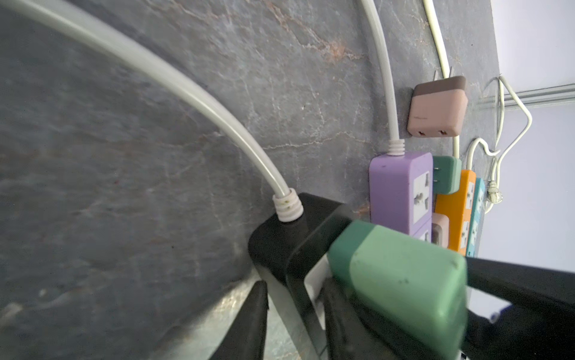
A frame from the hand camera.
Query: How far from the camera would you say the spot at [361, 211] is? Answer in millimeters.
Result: Maybe 167 millimeters.
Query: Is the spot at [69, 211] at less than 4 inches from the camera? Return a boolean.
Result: true
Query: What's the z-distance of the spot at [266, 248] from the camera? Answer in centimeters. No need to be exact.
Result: The camera is 9 centimeters from the spot at [266, 248].
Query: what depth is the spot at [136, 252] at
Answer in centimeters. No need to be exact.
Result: Roughly 8 centimeters.
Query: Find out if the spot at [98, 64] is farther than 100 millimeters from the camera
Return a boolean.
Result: false
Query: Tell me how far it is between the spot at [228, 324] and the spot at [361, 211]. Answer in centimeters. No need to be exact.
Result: Approximately 12 centimeters.
